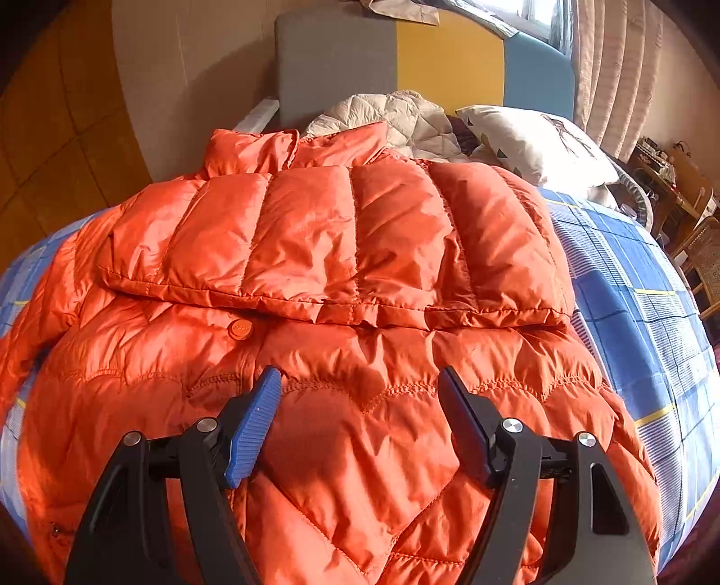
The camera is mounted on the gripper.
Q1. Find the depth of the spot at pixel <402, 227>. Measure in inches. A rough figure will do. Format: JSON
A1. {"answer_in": 7}

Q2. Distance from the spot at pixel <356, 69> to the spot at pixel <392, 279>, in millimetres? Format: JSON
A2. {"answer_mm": 826}

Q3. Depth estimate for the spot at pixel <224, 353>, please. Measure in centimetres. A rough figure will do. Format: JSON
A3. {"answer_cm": 15}

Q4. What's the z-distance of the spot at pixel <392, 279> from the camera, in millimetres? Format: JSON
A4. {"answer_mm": 164}

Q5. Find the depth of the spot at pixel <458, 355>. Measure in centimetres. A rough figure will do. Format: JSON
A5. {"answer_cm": 14}

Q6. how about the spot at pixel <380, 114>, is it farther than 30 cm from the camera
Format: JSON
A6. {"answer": true}

